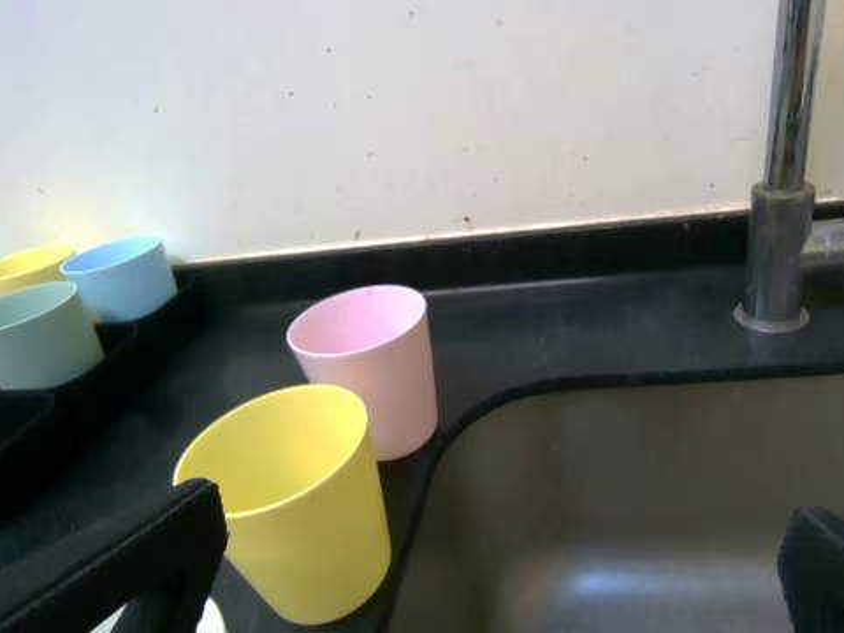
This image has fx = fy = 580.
### Tap the faucet on its side nearest the pink cup at [341, 327]. Does it scoot left or right as the camera sees it?
right

### Because of the faucet, which side of the frame is the safe lane, right or left?
left

### If you spun the picture half a turn, which of the yellow cup at [283, 454] or the faucet would sit lower in the frame?
the faucet

### Suppose the picture were reflected as in a mirror. Where would the yellow cup at [283, 454] sit relative to the gripper, right or left?
right

